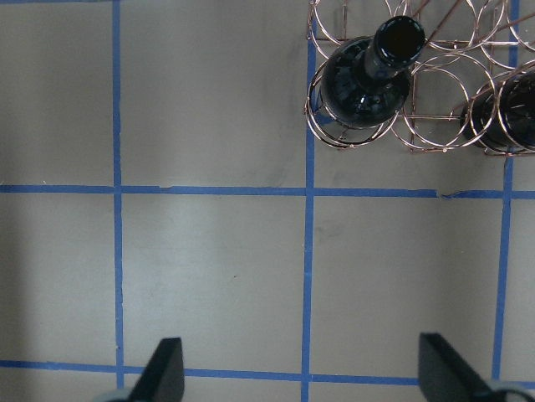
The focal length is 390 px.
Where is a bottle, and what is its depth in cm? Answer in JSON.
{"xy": [364, 87], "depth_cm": 28.5}
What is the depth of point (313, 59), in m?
0.468
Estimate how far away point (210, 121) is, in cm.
48.1
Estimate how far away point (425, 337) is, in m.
0.141
